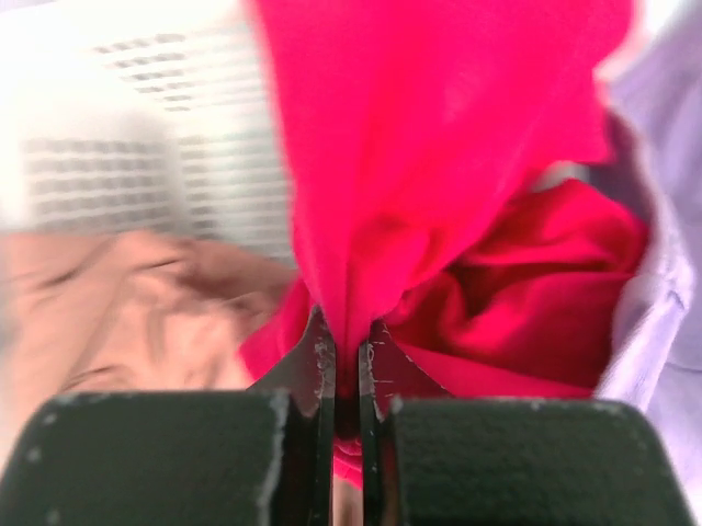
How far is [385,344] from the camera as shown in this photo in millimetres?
105

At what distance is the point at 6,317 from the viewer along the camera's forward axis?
8.05 inches

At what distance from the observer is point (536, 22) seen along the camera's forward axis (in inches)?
5.72

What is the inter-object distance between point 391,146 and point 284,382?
9.6 centimetres

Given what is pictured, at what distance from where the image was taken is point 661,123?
243 millimetres

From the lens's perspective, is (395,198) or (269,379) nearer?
(269,379)

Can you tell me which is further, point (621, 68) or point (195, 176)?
point (195, 176)

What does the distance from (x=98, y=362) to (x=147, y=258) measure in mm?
62

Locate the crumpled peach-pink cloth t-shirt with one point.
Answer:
(121, 307)

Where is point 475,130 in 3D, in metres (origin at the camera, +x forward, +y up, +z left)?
(0.153, 0.049, -0.043)

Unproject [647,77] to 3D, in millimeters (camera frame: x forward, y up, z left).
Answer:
(242, 108, -167)

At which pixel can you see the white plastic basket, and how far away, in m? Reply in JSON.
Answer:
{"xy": [208, 186], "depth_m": 0.284}

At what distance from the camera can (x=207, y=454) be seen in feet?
0.104

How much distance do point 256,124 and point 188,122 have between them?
46 millimetres

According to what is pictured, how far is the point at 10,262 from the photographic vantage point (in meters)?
0.205

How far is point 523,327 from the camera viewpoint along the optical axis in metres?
0.174

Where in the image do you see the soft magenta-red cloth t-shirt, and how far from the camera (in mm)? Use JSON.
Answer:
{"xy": [439, 143], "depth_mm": 152}

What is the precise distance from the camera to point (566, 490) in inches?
1.18

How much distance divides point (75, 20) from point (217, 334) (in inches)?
6.18

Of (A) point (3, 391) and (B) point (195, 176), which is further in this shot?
(B) point (195, 176)
